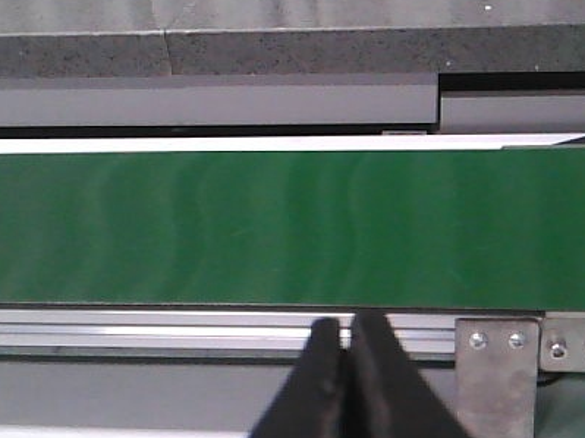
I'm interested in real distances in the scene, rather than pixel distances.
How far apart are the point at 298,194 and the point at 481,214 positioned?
0.331 feet

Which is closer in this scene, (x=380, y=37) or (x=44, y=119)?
(x=380, y=37)

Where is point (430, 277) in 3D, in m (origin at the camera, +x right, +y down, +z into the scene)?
(0.062, 0.026, 0.320)

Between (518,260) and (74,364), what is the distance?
0.239m

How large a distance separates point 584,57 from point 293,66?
0.232m

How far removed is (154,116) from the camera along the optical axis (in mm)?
649

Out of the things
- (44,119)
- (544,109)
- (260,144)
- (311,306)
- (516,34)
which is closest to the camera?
(311,306)

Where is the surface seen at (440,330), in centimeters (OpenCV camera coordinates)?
(6.3, 4.7, 30.4)

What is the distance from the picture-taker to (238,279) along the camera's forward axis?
1.103 feet

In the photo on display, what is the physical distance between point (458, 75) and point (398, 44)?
0.061m

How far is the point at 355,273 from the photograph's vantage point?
32.9 centimetres

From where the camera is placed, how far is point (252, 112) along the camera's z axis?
631 mm

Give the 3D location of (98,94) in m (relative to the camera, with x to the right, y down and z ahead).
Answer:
(-0.170, -0.110, 0.645)

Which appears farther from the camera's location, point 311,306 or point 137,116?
point 137,116

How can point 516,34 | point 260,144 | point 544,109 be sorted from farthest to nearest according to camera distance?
point 260,144, point 544,109, point 516,34

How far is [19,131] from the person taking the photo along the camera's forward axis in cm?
67.8

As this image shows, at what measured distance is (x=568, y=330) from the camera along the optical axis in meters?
0.287

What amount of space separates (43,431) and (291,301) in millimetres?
150

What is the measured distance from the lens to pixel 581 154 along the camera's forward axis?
402 millimetres

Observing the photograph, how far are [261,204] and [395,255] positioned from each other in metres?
0.088

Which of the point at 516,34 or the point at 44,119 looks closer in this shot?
the point at 516,34

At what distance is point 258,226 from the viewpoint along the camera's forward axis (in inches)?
14.68

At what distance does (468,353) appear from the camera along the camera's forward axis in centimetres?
30.5
